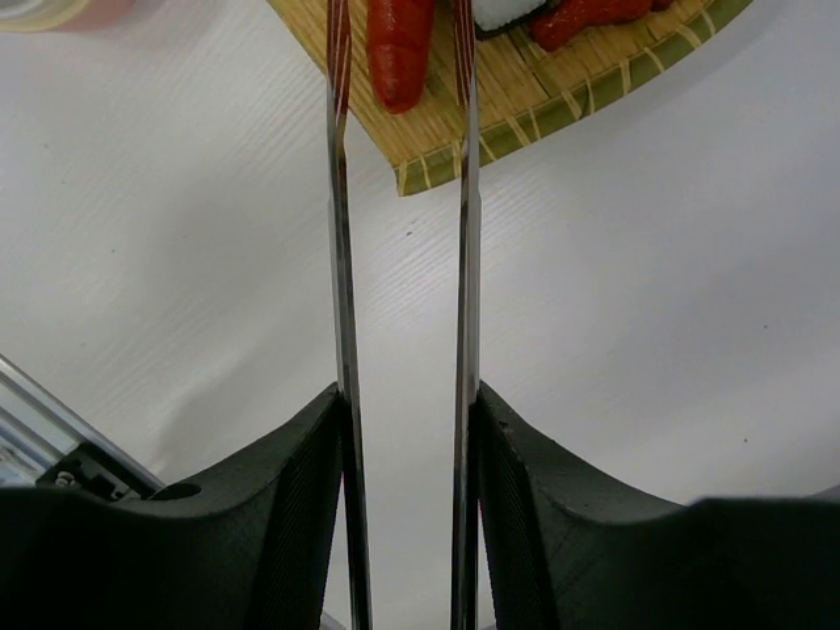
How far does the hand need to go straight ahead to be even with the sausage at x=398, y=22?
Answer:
15.0 centimeters
